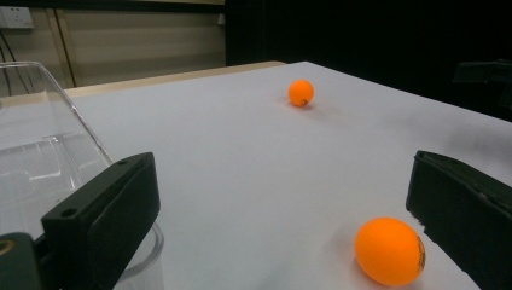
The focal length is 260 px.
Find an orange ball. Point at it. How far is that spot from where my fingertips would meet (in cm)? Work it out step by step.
Where the fingertips would meet: pixel (278, 162), depth ≈ 11.4 cm
Orange ball: pixel (301, 91), depth ≈ 39.7 cm
Forward = object depth - fingertip depth = 39.7 - 11.4 = 28.3 cm
Right of the fingertips ≈ 5.9 cm
Down from the fingertips ≈ -8.9 cm
Distance = sqrt(forward^2 + right^2 + down^2) = sqrt(28.3^2 + 5.9^2 + (-8.9)^2) = 30.2 cm
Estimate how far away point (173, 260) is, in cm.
16.8
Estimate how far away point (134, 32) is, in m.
1.400
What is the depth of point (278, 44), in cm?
134.4
